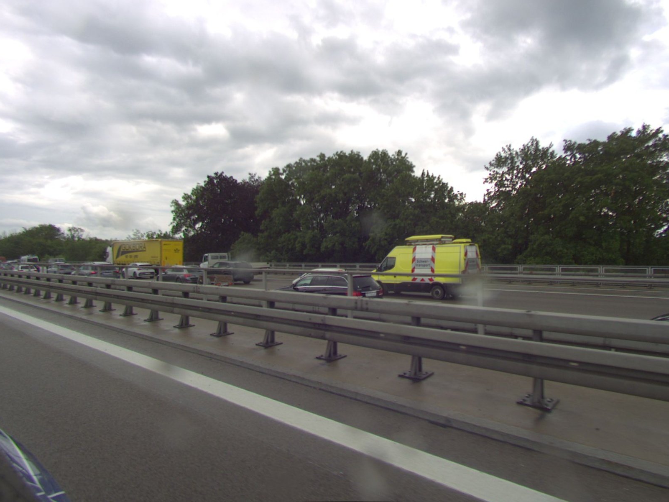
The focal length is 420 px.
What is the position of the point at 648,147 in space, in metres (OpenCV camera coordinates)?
(30.39, -9.79, 39.02)

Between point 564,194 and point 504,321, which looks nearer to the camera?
point 504,321

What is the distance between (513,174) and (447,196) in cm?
1298

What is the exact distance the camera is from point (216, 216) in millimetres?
70408

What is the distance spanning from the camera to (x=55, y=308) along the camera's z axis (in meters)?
11.8

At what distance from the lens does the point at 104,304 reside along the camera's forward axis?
12314mm

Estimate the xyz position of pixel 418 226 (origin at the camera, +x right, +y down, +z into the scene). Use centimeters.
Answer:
(859, -242, 4215)

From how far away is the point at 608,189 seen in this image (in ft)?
124

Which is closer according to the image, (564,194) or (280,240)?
(564,194)

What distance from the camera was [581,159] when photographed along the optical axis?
1433 inches

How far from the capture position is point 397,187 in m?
44.4

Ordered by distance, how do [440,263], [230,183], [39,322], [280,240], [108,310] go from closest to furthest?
[39,322] < [108,310] < [440,263] < [280,240] < [230,183]

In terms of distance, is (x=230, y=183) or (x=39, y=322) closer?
(x=39, y=322)

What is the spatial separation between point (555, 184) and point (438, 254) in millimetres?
26881

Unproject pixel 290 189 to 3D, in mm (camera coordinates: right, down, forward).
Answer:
(-6039, -8308, 58536)

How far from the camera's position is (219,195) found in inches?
2828

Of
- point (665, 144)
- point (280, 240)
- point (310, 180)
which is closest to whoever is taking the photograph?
point (665, 144)

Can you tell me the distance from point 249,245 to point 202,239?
1083cm

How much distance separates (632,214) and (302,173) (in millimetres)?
42977

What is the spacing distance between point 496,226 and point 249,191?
1837 inches

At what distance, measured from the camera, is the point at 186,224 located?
7427 cm

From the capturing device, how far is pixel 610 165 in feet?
120

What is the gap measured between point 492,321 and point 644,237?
31.0 meters
